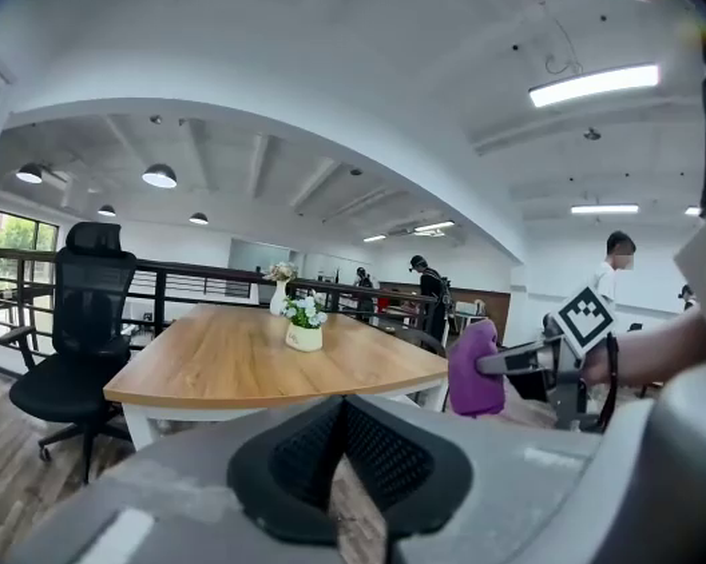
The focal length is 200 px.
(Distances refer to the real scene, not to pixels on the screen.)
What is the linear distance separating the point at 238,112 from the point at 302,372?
68.71 inches

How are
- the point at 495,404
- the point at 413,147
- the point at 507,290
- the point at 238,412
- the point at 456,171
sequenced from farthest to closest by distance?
the point at 507,290, the point at 456,171, the point at 413,147, the point at 238,412, the point at 495,404

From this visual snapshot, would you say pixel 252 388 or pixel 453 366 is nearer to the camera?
pixel 453 366

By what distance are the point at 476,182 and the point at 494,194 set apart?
2.130 feet

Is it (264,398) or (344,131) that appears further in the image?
(344,131)

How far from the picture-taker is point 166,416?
23.5 centimetres

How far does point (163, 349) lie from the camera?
0.39m

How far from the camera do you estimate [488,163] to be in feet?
9.16

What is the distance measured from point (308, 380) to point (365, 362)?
23.2 centimetres

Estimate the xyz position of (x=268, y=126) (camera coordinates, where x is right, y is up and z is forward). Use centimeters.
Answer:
(-63.0, 121.8, 126.7)

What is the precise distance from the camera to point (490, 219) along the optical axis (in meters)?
2.89

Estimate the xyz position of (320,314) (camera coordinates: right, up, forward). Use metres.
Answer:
(-0.104, -0.105, 0.633)

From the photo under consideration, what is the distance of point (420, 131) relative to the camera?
6.801 ft

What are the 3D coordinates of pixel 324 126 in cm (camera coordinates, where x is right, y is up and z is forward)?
(-21.3, 128.6, 142.4)

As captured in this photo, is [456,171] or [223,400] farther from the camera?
[456,171]

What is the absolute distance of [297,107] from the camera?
130.0cm

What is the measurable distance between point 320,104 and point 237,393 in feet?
6.74

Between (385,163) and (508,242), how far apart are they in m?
3.06

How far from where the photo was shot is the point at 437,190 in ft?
7.08

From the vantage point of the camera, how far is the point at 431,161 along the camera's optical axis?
2.15 meters

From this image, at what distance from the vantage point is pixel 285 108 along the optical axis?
1247mm

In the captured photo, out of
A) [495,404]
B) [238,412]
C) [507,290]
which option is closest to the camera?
[495,404]

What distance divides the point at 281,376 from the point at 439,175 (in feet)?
8.59
